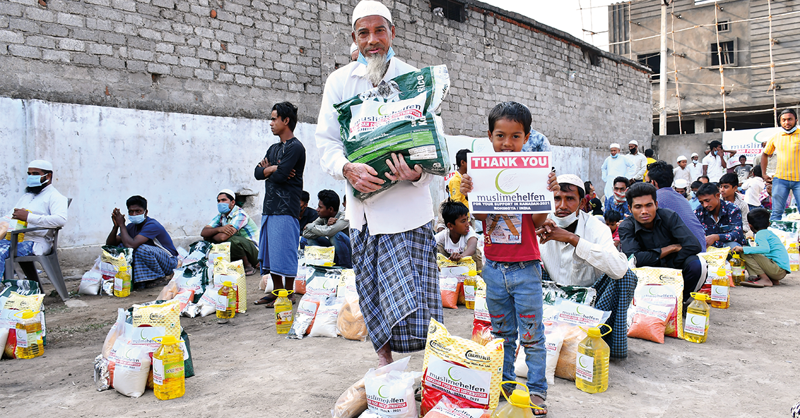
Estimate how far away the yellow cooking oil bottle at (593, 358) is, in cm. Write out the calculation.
Endpoints: (594, 326), (590, 393)
Actual size ≈ 34.9 cm
Size in the image = √((594 - 590)² + (393 - 326)²) = 67 px
Focal length ≈ 530 px
Depth = focal length · actual size / size in the image = 530 · 34.9 / 67 = 276.1 cm
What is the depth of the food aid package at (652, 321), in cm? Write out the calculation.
Endpoints: (630, 306), (670, 314)
Actual size ≈ 28.7 cm
Size in the image = √((670 - 630)² + (314 - 306)²) = 41 px
Depth = focal length · actual size / size in the image = 530 · 28.7 / 41 = 371.0 cm
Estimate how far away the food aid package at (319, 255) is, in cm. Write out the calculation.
Endpoints: (303, 254), (334, 255)
Actual size ≈ 28.3 cm
Size in the image = √((334 - 303)² + (255 - 254)²) = 31 px
Depth = focal length · actual size / size in the image = 530 · 28.3 / 31 = 483.8 cm
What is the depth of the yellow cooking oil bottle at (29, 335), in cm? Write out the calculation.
Endpoints: (29, 318), (29, 358)
Actual size ≈ 26.9 cm
Size in the image = 358 - 318 = 40 px
Depth = focal length · actual size / size in the image = 530 · 26.9 / 40 = 356.4 cm
